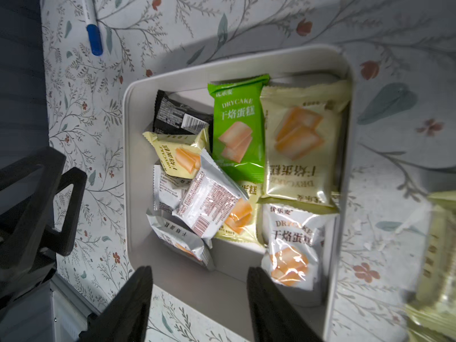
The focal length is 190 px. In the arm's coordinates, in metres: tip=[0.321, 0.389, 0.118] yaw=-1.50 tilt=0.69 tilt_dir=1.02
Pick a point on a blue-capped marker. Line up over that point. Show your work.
Blue-capped marker: pixel (94, 38)
Spot straight below the gripper: (257, 224)
Offset right in the image ≈ -0.255 m
Offset up in the image ≈ 0.216 m
Image right, in the arm's axes = (cos(yaw), sin(yaw)) = (cos(-1.50), sin(-1.50)) = (0.071, -0.997)
Image up, in the arm's axes = (-sin(yaw), cos(yaw)) = (0.997, 0.071)
Move = offset right × image right + offset up × image up = -0.255 × (0.071, -0.997) + 0.216 × (0.997, 0.071) = (0.197, 0.270) m
Target = tip + move = (0.321, 0.389) + (0.197, 0.270) = (0.518, 0.659) m
Length of the move = √(0.197² + 0.270²) = 0.334 m
Lined up before moving (within 0.02 m)? 0.334 ≥ 0.02, so no
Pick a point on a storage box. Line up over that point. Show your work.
Storage box: pixel (212, 291)
Spot straight below the gripper: (257, 224)
Offset right in the image ≈ -0.039 m
Offset up in the image ≈ -0.067 m
Image right, in the arm's axes = (cos(yaw), sin(yaw)) = (cos(-1.50), sin(-1.50)) = (0.071, -0.997)
Image up, in the arm's axes = (-sin(yaw), cos(yaw)) = (0.997, 0.071)
Move = offset right × image right + offset up × image up = -0.039 × (0.071, -0.997) + (-0.067) × (0.997, 0.071) = (-0.070, 0.034) m
Target = tip + move = (0.321, 0.389) + (-0.070, 0.034) = (0.251, 0.423) m
Length of the move = √((-0.070)² + 0.034²) = 0.078 m
Lined up before moving (within 0.02 m)? 0.078 ≥ 0.02, so no
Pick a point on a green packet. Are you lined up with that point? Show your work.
Green packet: pixel (239, 132)
Spot straight below the gripper: (257, 224)
Offset right in the image ≈ -0.014 m
Offset up in the image ≈ 0.073 m
Image right, in the arm's axes = (cos(yaw), sin(yaw)) = (cos(-1.50), sin(-1.50)) = (0.071, -0.997)
Image up, in the arm's axes = (-sin(yaw), cos(yaw)) = (0.997, 0.071)
Move = offset right × image right + offset up × image up = -0.014 × (0.071, -0.997) + 0.073 × (0.997, 0.071) = (0.072, 0.019) m
Target = tip + move = (0.321, 0.389) + (0.072, 0.019) = (0.393, 0.408) m
Length of the move = √(0.072² + 0.019²) = 0.074 m
Lined up (within 0.02 m)? 0.074 ≥ 0.02, so no
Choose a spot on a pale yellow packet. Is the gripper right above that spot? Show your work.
Pale yellow packet: pixel (178, 150)
Spot straight below the gripper: (257, 224)
Offset right in the image ≈ -0.072 m
Offset up in the image ≈ 0.059 m
Image right, in the arm's axes = (cos(yaw), sin(yaw)) = (cos(-1.50), sin(-1.50)) = (0.071, -0.997)
Image up, in the arm's axes = (-sin(yaw), cos(yaw)) = (0.997, 0.071)
Move = offset right × image right + offset up × image up = -0.072 × (0.071, -0.997) + 0.059 × (0.997, 0.071) = (0.054, 0.076) m
Target = tip + move = (0.321, 0.389) + (0.054, 0.076) = (0.375, 0.465) m
Length of the move = √(0.054² + 0.076²) = 0.093 m
Lined up (within 0.02 m)? 0.093 ≥ 0.02, so no
